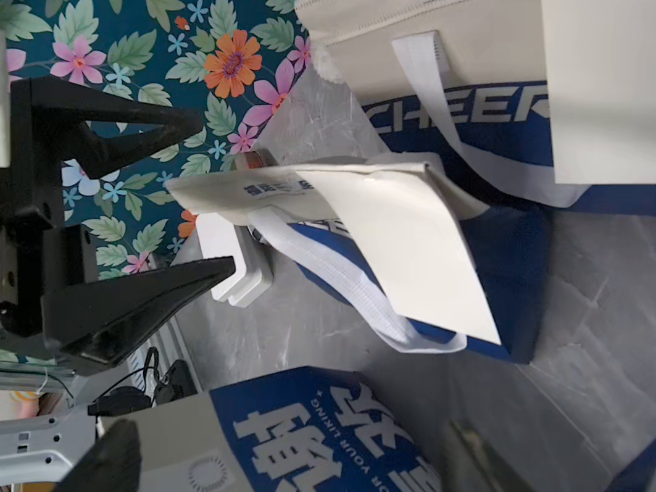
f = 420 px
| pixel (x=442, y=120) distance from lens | 10.9 in. |
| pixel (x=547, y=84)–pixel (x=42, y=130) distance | 10.0 in. |
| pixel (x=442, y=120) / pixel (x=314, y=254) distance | 4.7 in. |
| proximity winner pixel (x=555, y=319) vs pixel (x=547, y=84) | Pixel (x=547, y=84). |
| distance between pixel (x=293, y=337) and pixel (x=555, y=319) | 10.8 in. |
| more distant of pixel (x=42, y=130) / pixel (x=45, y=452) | Pixel (x=45, y=452). |
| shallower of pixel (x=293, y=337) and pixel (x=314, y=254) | Pixel (x=314, y=254). |
